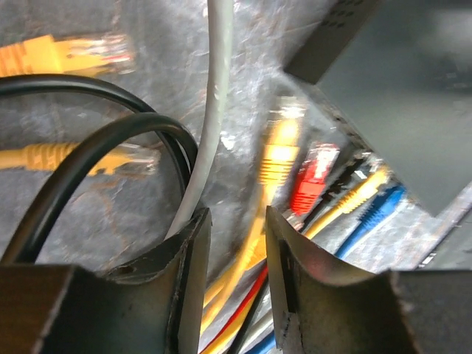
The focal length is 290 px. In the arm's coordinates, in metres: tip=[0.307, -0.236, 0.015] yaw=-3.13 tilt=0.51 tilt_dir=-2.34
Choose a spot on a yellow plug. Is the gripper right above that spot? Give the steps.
Yellow plug: pixel (91, 55)
Going straight down, the gripper lands at: (232, 206)
Offset right in the picture ~ -0.050 m
Offset up in the picture ~ 0.079 m
Picture right, in the arm's axes = (cos(yaw), sin(yaw)) = (cos(-3.13), sin(-3.13)) = (-1.000, -0.012)
Picture up, in the arm's axes = (-sin(yaw), cos(yaw)) = (0.012, -1.000)
Move = offset right * picture right + offset up * picture up = -0.050 * (-1.000, -0.012) + 0.079 * (0.012, -1.000) = (0.051, -0.078) m
Target = tip + move = (0.307, -0.236) + (0.051, -0.078) = (0.358, -0.314) m
Distance to move = sqrt(0.051**2 + (-0.078)**2) = 0.093 m
Lined up (within 0.02 m)? 0.093 >= 0.02, so no
